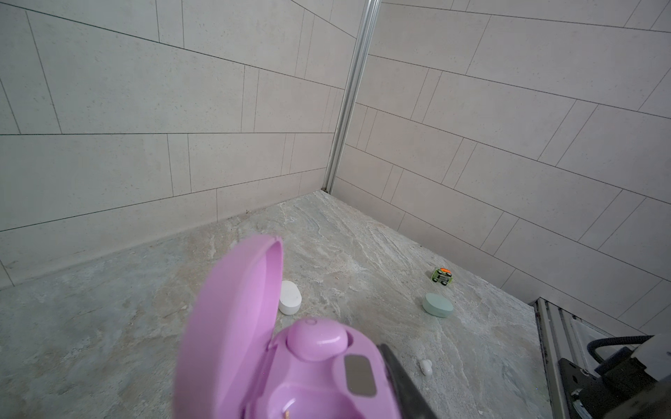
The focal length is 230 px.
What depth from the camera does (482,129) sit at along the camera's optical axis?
0.623 meters

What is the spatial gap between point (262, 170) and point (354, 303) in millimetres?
425

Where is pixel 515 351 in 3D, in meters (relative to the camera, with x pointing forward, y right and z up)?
(0.457, 0.371, -0.243)

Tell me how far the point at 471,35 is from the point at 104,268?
3.000ft

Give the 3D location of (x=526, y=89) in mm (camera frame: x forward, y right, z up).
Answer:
(555, 476, 288)

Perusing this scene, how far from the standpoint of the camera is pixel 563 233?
58.2 cm

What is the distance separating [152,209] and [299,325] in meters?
0.526

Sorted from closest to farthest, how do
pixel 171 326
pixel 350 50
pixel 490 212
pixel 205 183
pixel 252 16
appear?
pixel 171 326 < pixel 252 16 < pixel 205 183 < pixel 490 212 < pixel 350 50

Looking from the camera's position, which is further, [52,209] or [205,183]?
[205,183]

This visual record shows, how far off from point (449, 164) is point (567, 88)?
10.63 inches

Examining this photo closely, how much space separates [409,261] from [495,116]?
0.416m

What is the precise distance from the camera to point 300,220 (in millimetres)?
690

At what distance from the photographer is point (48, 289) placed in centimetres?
33.3

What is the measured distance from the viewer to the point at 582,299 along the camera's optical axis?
59.3 centimetres

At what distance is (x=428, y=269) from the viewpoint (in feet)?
2.070

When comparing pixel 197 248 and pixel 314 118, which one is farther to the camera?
pixel 314 118

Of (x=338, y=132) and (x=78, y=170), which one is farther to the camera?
(x=338, y=132)

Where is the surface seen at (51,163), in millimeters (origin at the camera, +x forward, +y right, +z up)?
(337, -396, 77)

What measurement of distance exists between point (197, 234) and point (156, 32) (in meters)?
0.345

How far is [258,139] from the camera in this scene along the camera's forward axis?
61.1 centimetres

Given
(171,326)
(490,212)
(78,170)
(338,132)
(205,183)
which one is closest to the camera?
(171,326)

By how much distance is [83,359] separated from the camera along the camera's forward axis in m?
0.273

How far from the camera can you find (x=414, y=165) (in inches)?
29.70
